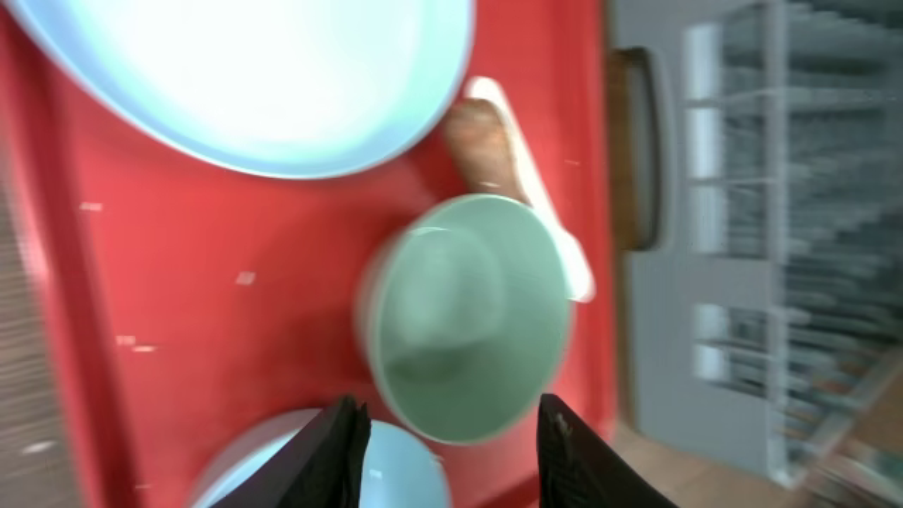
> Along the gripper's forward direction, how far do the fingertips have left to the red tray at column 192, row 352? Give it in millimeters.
82 mm
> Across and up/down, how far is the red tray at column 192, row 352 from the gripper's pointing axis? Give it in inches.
4.2 in to the left, then 1.9 in down
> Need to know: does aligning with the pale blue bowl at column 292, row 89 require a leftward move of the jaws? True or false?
True
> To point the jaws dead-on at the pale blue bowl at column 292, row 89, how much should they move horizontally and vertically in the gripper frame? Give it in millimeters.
71 mm to the left, then 49 mm up
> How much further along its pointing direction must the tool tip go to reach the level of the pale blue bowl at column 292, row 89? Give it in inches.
5.7 in
